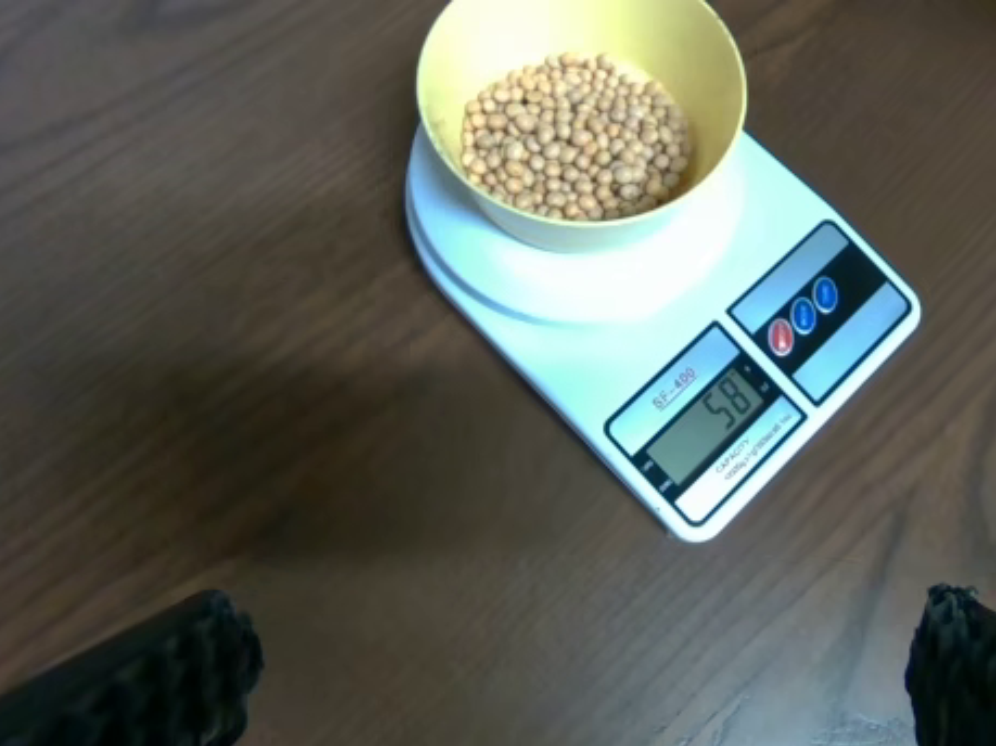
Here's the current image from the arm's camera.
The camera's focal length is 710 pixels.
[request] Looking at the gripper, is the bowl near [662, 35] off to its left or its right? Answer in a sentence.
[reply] To grasp the bowl near [662, 35], the jaws have to slide right.
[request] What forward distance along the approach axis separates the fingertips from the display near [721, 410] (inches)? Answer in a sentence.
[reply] Along where the gripper points, the separation between its tips and the display near [721, 410] is 7.2 inches.
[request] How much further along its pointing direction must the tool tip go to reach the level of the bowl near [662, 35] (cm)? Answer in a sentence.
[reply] Along the gripper's pointing direction, the bowl near [662, 35] lies ahead of the fingertips by 24.2 centimetres.
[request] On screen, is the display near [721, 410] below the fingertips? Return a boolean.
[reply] False.
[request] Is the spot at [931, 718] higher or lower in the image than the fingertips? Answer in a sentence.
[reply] In the image, the spot at [931, 718] appears lower than the fingertips.
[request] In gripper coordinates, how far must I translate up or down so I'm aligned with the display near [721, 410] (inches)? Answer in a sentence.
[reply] The up/down offset of the display near [721, 410] from the tool axis, in the gripper's frame, is 2.4 inches down.
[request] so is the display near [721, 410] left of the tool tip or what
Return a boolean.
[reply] False
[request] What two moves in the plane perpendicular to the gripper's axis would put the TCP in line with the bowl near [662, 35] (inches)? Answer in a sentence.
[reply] The in-plane displacement from the gripper axis to the bowl near [662, 35] amounts to 1.2 inches right and 3.0 inches up.
